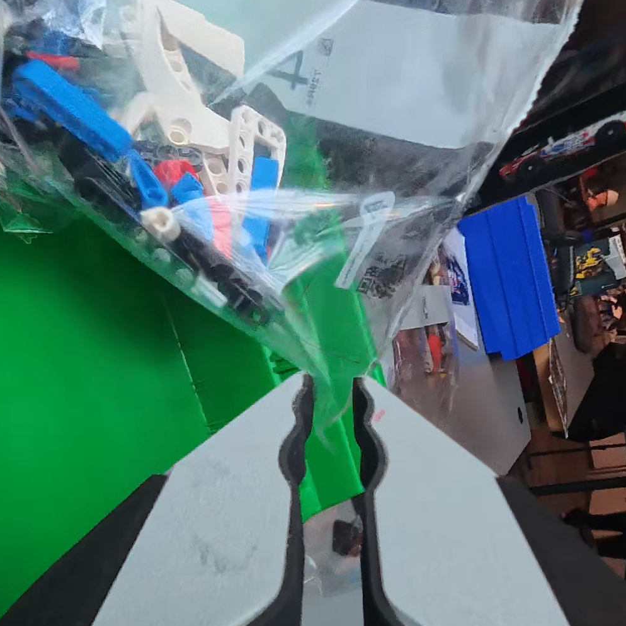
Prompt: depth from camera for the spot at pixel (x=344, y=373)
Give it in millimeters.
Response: 150 mm

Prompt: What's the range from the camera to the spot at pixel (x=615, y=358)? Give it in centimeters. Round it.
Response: 347 cm

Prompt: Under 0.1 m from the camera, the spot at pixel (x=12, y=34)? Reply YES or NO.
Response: NO

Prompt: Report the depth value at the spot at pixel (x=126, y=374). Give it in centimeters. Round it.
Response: 23 cm

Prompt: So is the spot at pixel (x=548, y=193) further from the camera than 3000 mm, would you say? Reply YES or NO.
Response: NO

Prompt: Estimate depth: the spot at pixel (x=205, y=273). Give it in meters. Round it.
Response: 0.15 m

